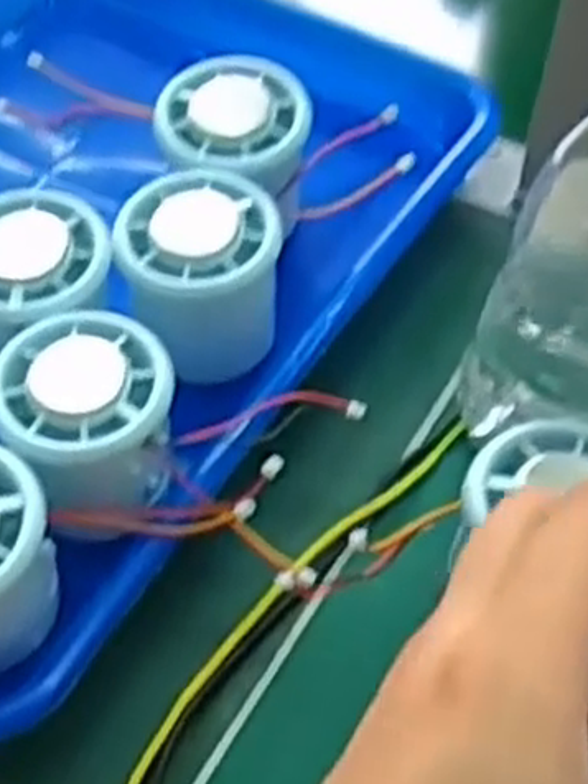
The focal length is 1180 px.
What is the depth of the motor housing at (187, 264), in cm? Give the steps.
Edge pixels: (200, 168), (200, 385)
Physical span ≈ 7.7 cm
Span in the image = 385 - 168 = 217 px
Depth = focal length * physical span / span in the image = 1180 * 7.7 / 217 = 41.9 cm
